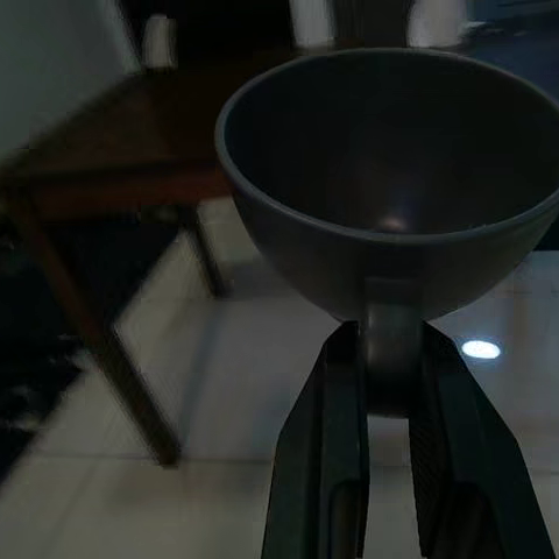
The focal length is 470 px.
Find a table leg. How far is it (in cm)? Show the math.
Location: (98, 334)
Opposite edges: (81, 337), (106, 321)
Span in pixels = √((106 − 81)² + (337 − 321)²) = 30 px
Real span ≈ 4.2 cm
Depth = focal length × real span ÷ span in pixels = 470 × 4.2 ÷ 30 = 65.8 cm
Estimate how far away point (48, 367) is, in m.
1.070
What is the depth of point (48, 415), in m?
1.024
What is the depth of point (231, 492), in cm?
82.3
